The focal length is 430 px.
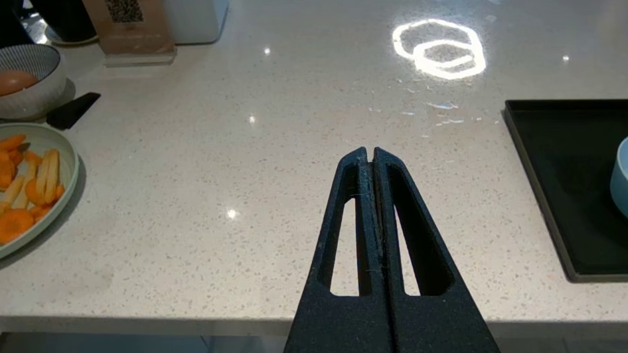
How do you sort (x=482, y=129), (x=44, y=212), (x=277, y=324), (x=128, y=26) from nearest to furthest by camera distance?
1. (x=277, y=324)
2. (x=44, y=212)
3. (x=482, y=129)
4. (x=128, y=26)

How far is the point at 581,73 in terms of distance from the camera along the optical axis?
1.951ft

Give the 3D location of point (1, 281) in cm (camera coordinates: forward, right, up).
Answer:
(39.6, -28.3, -9.5)

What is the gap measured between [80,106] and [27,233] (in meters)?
0.215

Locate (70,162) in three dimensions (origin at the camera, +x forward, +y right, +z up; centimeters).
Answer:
(47.6, -26.5, 1.5)

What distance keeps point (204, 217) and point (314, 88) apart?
24.2 centimetres

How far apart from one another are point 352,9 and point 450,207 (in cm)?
44.2

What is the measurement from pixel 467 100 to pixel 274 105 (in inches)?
9.94

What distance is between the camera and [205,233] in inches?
16.72

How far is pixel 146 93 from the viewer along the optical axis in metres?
0.584

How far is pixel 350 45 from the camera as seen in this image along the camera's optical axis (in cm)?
66.0

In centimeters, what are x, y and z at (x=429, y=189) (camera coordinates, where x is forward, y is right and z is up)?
(45.6, 12.2, -1.4)

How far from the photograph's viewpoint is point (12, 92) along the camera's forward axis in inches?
19.52

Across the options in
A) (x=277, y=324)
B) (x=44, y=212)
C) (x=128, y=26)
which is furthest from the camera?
(x=128, y=26)

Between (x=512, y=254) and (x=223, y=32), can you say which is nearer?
(x=512, y=254)

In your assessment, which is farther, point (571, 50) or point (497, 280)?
point (571, 50)

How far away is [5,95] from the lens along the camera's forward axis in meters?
0.491

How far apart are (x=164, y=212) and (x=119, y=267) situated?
69mm

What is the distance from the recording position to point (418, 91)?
574 millimetres

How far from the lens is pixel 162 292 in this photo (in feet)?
1.253

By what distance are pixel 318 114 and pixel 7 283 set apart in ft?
1.194

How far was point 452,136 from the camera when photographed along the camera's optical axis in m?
0.513
